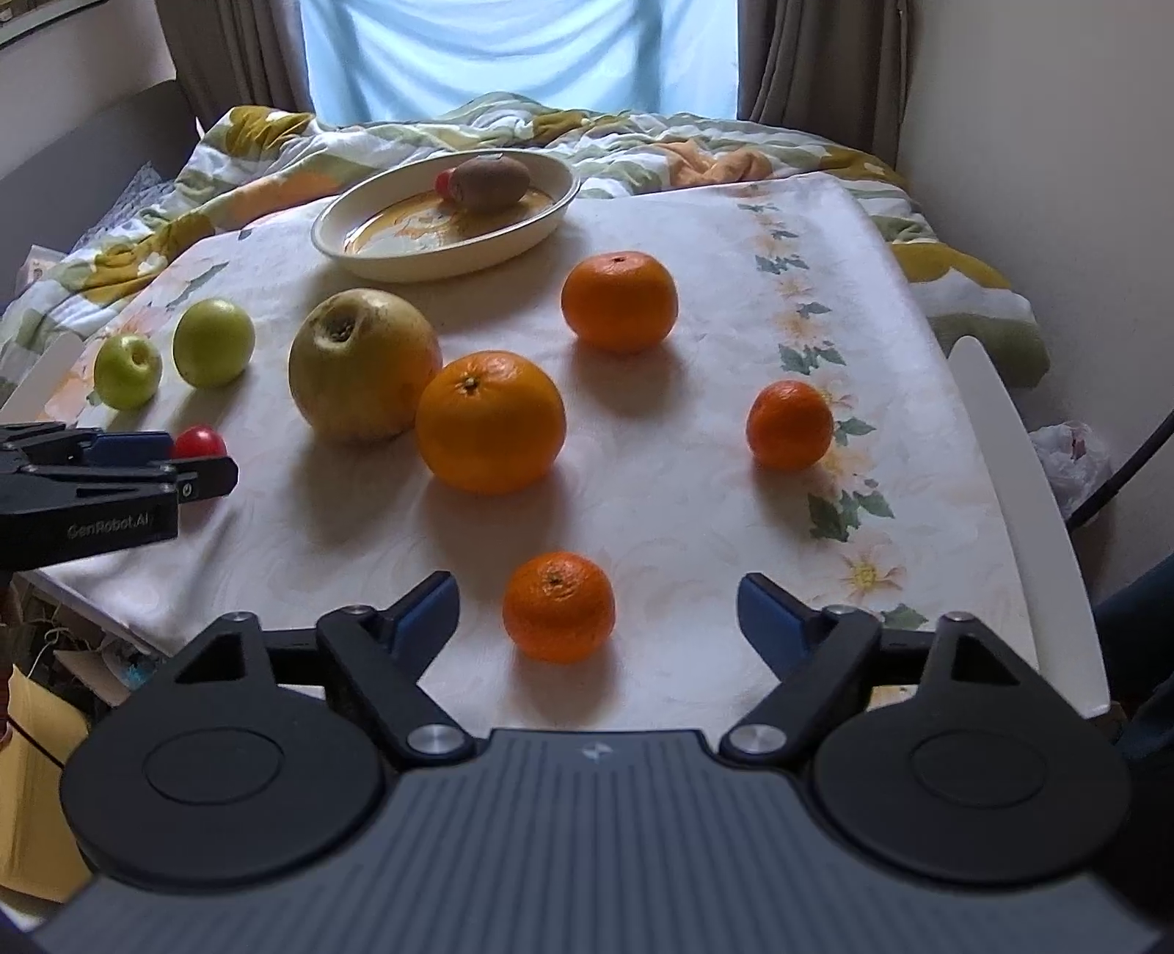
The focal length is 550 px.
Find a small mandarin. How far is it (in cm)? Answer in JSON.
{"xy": [558, 606], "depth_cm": 15.3}
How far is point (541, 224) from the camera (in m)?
0.308
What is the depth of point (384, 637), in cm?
9.0
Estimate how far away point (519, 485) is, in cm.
19.6
